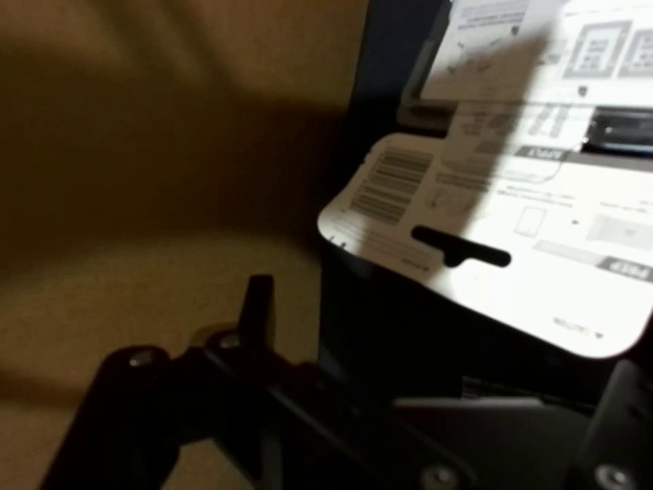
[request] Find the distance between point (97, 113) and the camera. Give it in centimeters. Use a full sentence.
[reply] Looking through the camera, point (97, 113) is about 15.6 centimeters away.
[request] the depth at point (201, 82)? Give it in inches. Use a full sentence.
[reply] The range from the camera to point (201, 82) is 7.2 inches.
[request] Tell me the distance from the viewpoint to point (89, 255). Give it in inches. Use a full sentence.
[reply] Point (89, 255) appears at a camera distance of 6.4 inches.
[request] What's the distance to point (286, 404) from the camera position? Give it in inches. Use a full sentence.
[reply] The range from the camera to point (286, 404) is 3.5 inches.
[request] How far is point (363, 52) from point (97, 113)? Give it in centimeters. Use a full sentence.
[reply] The distance of point (363, 52) from point (97, 113) is about 12.8 centimeters.
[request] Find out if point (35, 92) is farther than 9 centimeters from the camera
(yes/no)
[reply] Yes
